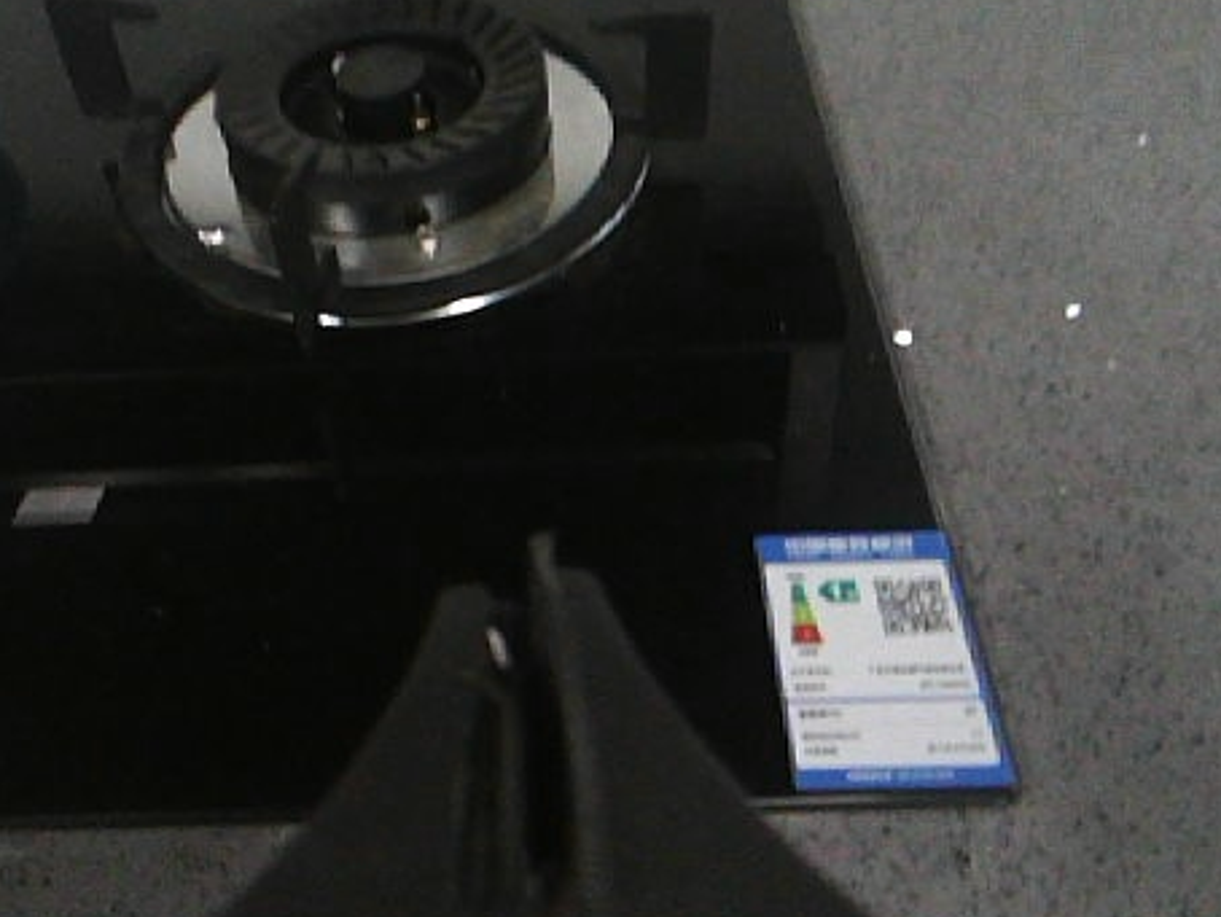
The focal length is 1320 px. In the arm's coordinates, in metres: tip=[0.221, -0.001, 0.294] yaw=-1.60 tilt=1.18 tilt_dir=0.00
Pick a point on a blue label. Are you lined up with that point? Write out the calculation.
Blue label: pixel (883, 657)
Spot straight below the gripper: below the picture
Offset right in the picture ≈ 0.069 m
Offset up in the picture ≈ 0.108 m
Picture right, in the arm's axes = (cos(yaw), sin(yaw)) = (cos(-1.60), sin(-1.60)) = (-0.029, -1.000)
Picture up, in the arm's axes = (-sin(yaw), cos(yaw)) = (1.000, -0.029)
Move = offset right × picture right + offset up × picture up = 0.069 × (-0.029, -1.000) + 0.108 × (1.000, -0.029) = (0.106, -0.072) m
Target = tip + move = (0.221, -0.001) + (0.106, -0.072) = (0.327, -0.073) m
Length of the move = √(0.106² + (-0.072)²) = 0.128 m
Lined up (within 0.02 m)? 0.128 ≥ 0.02, so no
